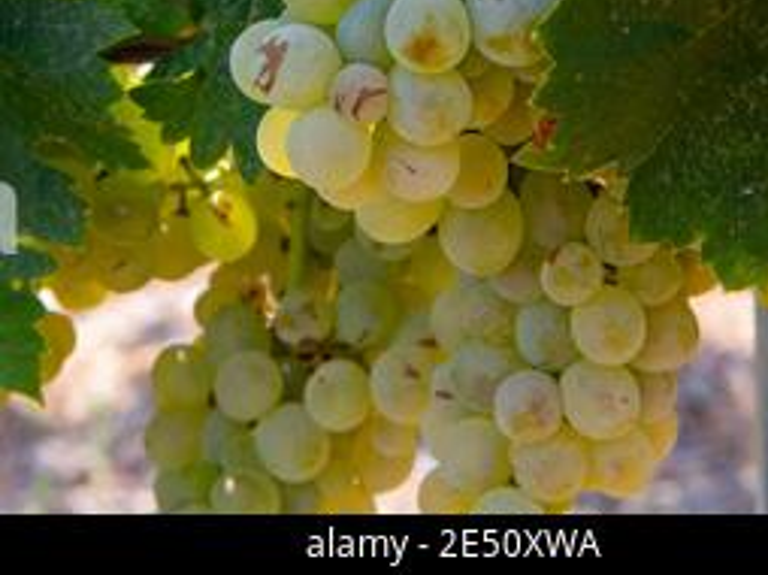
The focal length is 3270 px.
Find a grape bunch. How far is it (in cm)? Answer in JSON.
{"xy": [297, 376], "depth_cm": 62.4}
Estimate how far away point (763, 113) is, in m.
0.492
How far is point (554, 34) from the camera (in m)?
0.474
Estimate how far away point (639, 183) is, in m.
0.493
